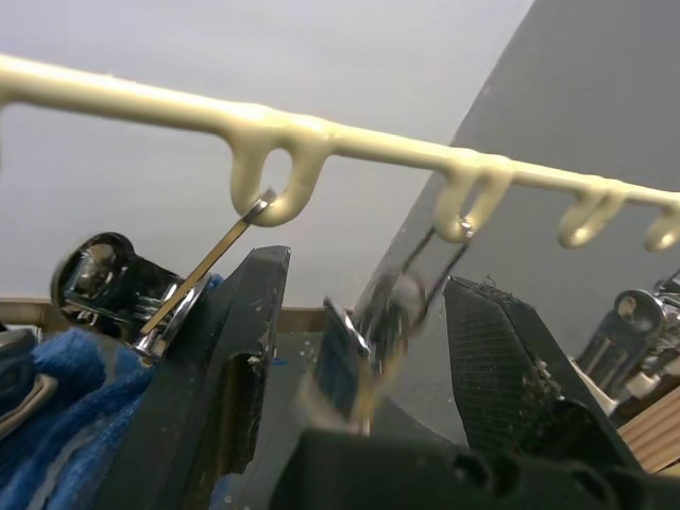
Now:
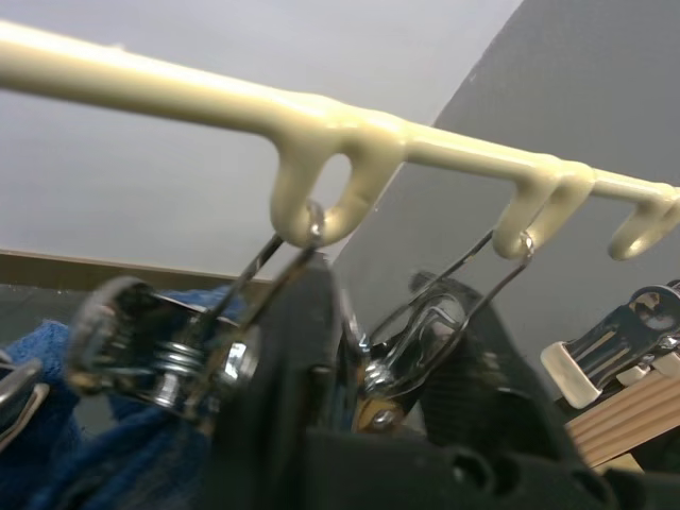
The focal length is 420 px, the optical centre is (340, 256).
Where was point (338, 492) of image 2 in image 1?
on the gripper
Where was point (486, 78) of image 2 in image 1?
[499, 88]
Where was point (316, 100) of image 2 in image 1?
moved
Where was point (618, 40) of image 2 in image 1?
[630, 37]
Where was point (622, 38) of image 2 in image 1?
[633, 35]
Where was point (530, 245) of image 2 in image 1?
moved
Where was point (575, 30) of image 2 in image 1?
[584, 32]
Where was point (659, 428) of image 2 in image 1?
out of view
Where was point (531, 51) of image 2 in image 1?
[542, 58]
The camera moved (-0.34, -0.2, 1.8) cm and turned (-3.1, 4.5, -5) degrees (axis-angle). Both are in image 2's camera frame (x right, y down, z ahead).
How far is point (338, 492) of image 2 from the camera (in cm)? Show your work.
In image 1: it moves with the camera, so can't triangulate
Depth ~ 4.7 cm
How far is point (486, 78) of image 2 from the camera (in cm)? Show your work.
In image 1: (499, 88)
Lens distortion: small
Corrected for the turn = (499, 88) rotated by (3.1, -4.5, 5) degrees = (480, 79)
Disparity in x = 480 - 486 = -6 px, too small to triangulate
Depth ~ 86.5 cm
